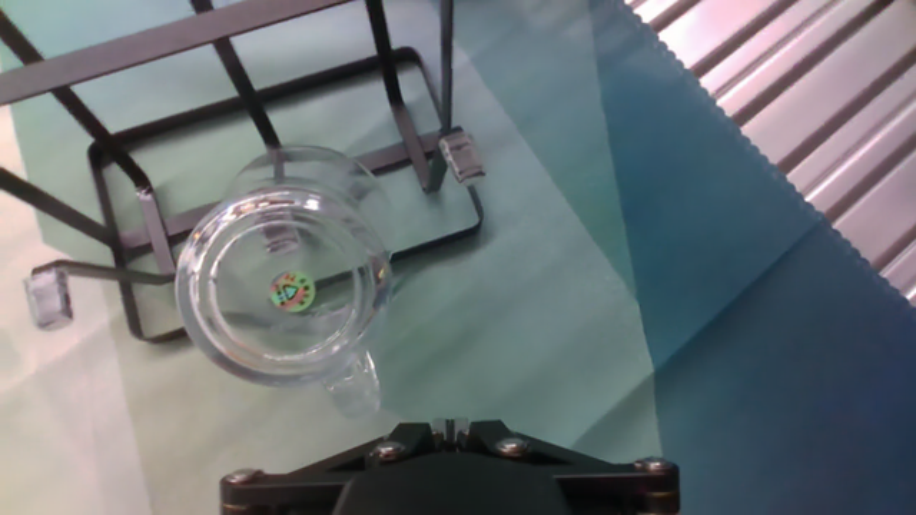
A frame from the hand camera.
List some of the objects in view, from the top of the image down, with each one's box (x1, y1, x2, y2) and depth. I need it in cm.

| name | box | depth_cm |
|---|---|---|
| black metal rack | [0, 0, 469, 343] | 36.5 |
| clear glass mug | [176, 147, 392, 416] | 22.3 |

